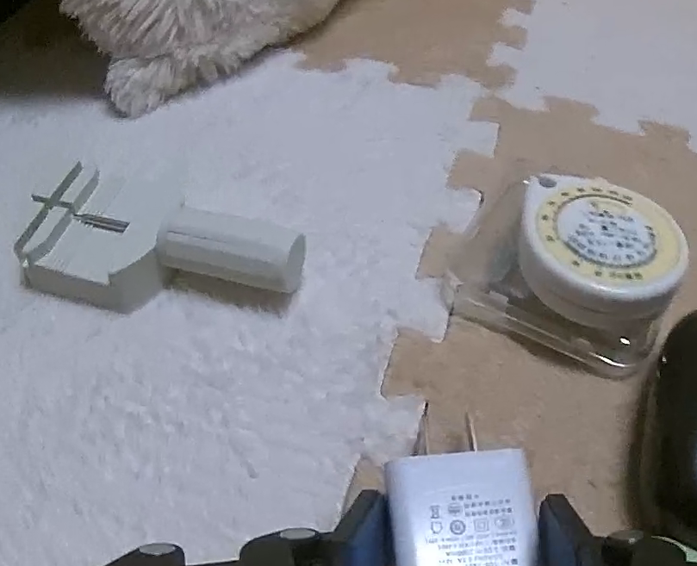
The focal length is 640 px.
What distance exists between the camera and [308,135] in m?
0.27

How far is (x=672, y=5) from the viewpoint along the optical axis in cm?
36.7

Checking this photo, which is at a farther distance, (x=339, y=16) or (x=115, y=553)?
(x=339, y=16)

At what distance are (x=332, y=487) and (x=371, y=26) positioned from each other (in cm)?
25.2

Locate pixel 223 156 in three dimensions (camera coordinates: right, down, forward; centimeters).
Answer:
(-5.2, -5.2, 25.9)

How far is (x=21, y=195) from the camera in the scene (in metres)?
0.25

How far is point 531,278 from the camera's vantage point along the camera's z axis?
18.2cm

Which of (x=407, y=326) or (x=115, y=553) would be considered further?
(x=407, y=326)

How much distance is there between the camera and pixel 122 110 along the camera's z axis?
280 millimetres

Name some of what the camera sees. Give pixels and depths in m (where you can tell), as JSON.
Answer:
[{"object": "clear case", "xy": [615, 349]}, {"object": "white plug adapter", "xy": [463, 547], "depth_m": 0.131}]

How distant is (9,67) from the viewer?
327 millimetres

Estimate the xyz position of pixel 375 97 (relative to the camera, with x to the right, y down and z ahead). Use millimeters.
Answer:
(10, -84, 284)

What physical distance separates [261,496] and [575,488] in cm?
8.8

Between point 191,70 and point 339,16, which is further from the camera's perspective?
point 339,16

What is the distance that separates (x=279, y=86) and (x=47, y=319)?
0.489ft

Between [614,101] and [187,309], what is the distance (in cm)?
21.8

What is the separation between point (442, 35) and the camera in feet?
1.05

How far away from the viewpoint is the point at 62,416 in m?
0.19
